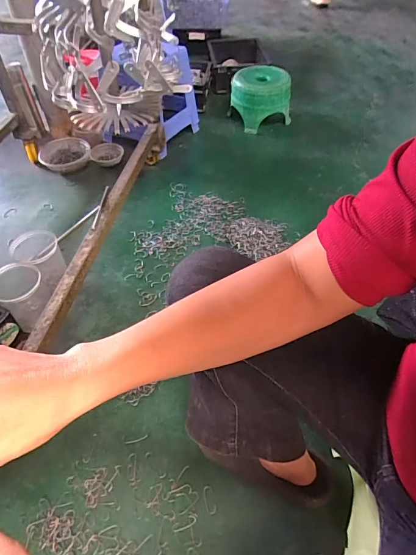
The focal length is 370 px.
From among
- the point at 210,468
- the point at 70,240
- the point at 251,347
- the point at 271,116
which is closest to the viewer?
the point at 251,347

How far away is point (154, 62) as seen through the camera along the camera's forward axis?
2.459ft

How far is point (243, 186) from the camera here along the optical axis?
1192 millimetres

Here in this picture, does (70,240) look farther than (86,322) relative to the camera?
Yes

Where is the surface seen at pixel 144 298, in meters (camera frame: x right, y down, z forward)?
(-0.156, 0.052, 0.905)

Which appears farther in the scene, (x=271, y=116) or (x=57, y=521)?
(x=271, y=116)

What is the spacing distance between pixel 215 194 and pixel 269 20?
1772 millimetres

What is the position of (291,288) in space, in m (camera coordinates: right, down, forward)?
(0.072, 0.010, 0.316)

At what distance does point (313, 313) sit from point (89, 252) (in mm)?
584

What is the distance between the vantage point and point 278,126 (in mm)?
1430

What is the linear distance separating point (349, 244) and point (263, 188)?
3.115 feet

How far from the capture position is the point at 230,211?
3.649 ft

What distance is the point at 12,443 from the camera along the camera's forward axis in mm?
227

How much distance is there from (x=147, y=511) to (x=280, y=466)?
239 millimetres

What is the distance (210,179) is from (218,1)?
125.7 centimetres

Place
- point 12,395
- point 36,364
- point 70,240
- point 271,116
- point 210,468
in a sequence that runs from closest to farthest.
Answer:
1. point 12,395
2. point 36,364
3. point 210,468
4. point 70,240
5. point 271,116

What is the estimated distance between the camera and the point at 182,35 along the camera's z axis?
72.95 inches

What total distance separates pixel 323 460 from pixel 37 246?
77.9 centimetres

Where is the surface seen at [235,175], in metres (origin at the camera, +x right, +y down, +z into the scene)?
(0.094, -0.345, 1.236)

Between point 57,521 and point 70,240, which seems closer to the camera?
point 57,521

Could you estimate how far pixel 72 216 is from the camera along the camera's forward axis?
1.12 metres

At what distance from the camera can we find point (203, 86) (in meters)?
1.56

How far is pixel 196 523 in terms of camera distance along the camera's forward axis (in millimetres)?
600
